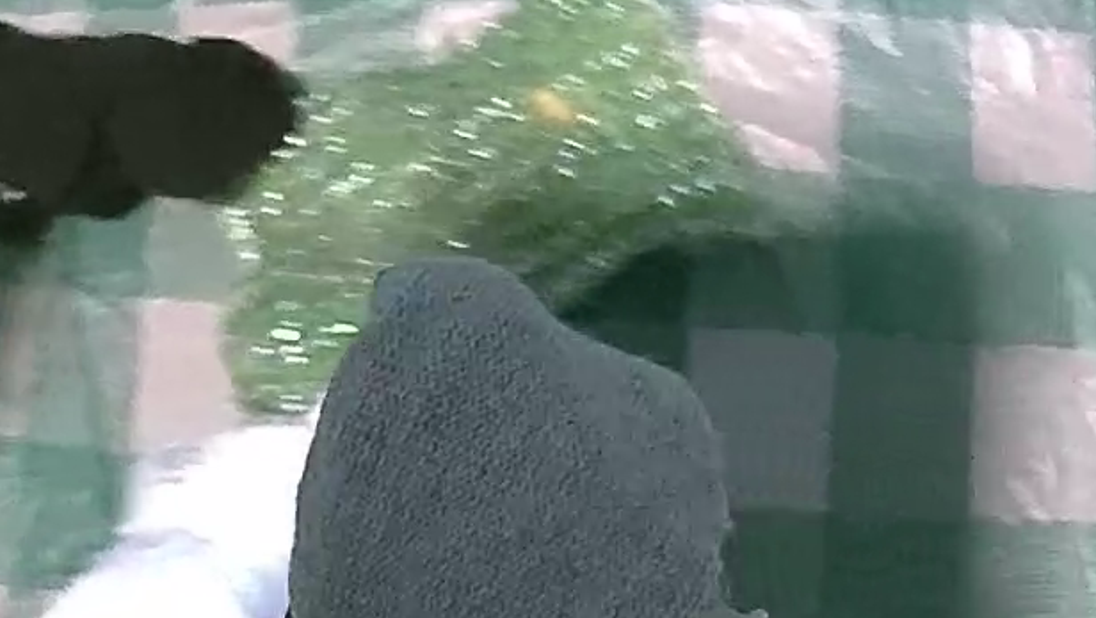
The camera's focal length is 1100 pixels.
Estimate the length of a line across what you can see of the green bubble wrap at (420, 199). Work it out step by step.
Real size: about 10.0 cm
Edge pixels: (249, 276), (697, 76)
Size in the image = sqrt((697 - 249)^2 + (276 - 76)^2) = 491 px
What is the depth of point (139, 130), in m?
0.209
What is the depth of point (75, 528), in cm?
22.6
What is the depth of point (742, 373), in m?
0.215
